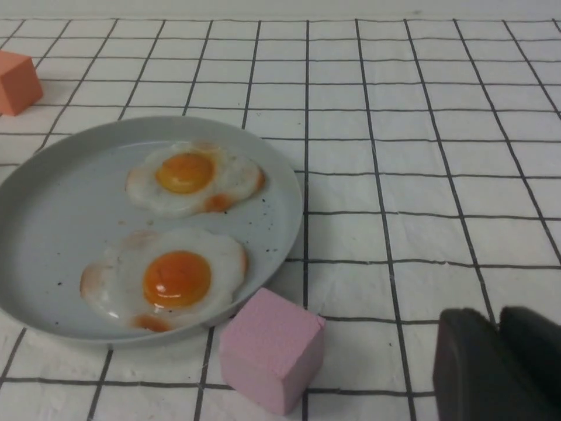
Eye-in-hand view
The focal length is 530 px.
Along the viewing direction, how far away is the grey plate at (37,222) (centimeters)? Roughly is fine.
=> The grey plate at (37,222) sits about 32 centimeters away.
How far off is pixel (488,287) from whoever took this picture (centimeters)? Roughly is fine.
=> Approximately 28 centimeters.
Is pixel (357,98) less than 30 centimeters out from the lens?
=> No
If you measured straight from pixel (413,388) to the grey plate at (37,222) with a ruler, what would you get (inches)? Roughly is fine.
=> Straight line: 9 inches.
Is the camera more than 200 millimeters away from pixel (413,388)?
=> Yes
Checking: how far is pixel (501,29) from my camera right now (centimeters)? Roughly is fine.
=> I'd say 51 centimeters.
